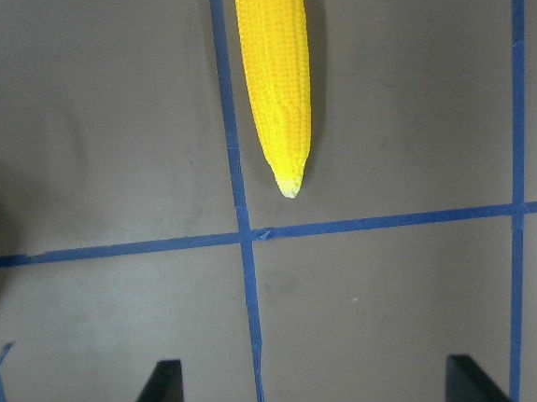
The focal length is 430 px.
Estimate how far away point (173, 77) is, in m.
0.346
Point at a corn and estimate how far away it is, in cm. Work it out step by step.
Position in the image: (272, 19)
Edges: (248, 93), (309, 87)
Apparent size = √((309 - 248)² + (93 - 87)²) = 61 px
Actual size ≈ 4.5 cm
Depth = focal length × actual size / apparent size = 430 × 4.5 / 61 = 31.7 cm
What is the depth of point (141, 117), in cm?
35.2
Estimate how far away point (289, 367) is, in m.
0.401
